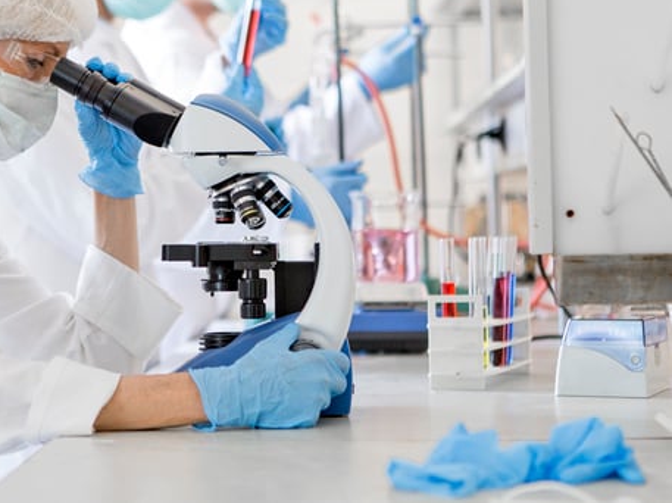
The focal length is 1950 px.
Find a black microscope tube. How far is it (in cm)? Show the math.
Position in the image: (121, 102)
Edge pixels: (55, 69), (174, 127)
Size in the image = √((174 − 55)² + (127 − 69)²) = 132 px
Actual size ≈ 11.8 cm
Distance = focal length × actual size / size in the image = 1950 × 11.8 / 132 = 174.3 cm
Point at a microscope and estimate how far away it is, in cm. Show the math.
Position in the image: (238, 191)
Edge pixels: (65, 59), (350, 394)
Size in the image = √((350 − 65)² + (394 − 59)²) = 440 px
Actual size ≈ 38.8 cm
Distance = focal length × actual size / size in the image = 1950 × 38.8 / 440 = 172.0 cm
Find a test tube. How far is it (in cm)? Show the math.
Position in the image: (502, 293)
Edge pixels: (500, 365), (503, 237)
Size in the image = √((503 − 500)² + (365 − 237)²) = 128 px
Actual size ≈ 12.8 cm
Distance = focal length × actual size / size in the image = 1950 × 12.8 / 128 = 195.0 cm
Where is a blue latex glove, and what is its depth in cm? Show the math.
Position in the image: (519, 459)
Edge pixels: (387, 471), (631, 450)
Size in the image = √((631 − 387)² + (471 − 450)²) = 245 px
Actual size ≈ 17.8 cm
Distance = focal length × actual size / size in the image = 1950 × 17.8 / 245 = 141.7 cm
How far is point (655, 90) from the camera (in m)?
1.807
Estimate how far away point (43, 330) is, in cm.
210.9
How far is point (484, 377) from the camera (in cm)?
189.1
